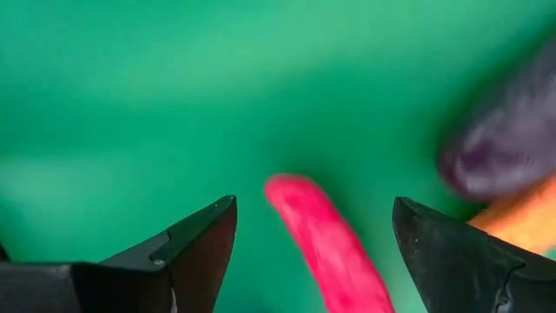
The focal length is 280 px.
- point x=31, y=73 depth (from camera) (centimetres): 17.8
- point x=246, y=253/point x=466, y=153 farther from lens: point x=246, y=253
- nearer to lens (point x=39, y=170 / point x=155, y=37): point x=155, y=37
- lens-to-point x=246, y=123 distance (centimetres): 17.1
- the red chili near x=334, y=252 camera range (centimetres): 15.3
- point x=386, y=86 depth from viewpoint (centimetres): 15.7
